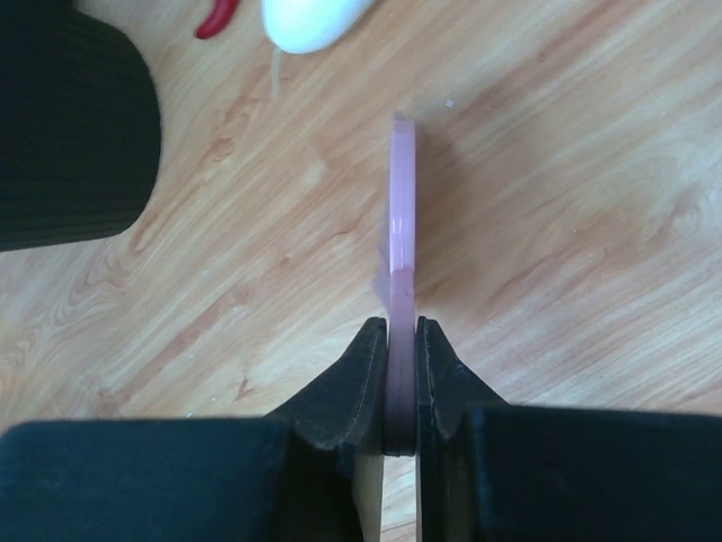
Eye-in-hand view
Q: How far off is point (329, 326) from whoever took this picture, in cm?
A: 33.0
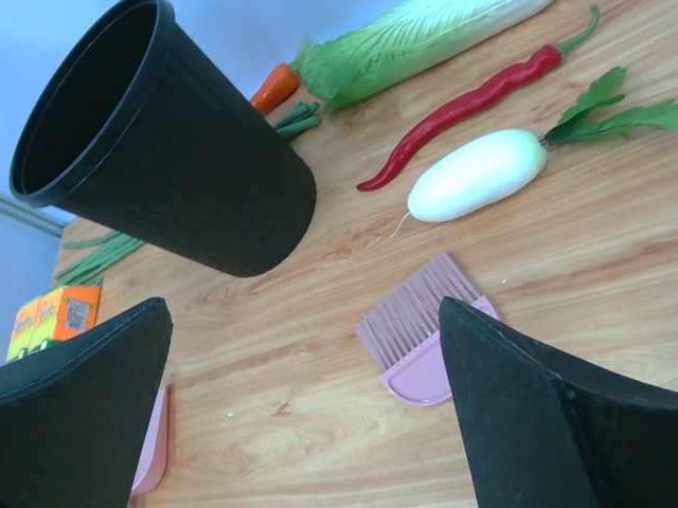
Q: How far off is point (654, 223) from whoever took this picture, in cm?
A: 36.6
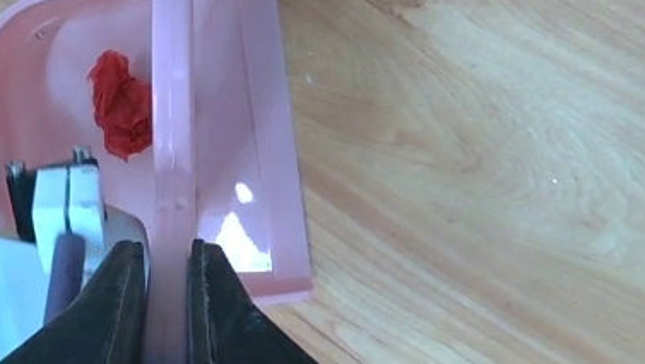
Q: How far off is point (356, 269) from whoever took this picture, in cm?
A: 32.3
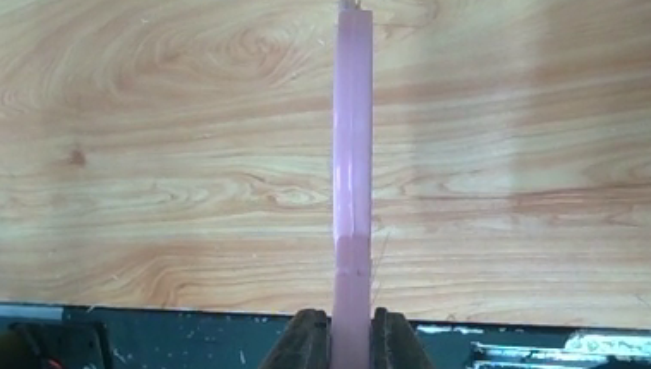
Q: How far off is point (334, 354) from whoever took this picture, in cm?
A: 11.7
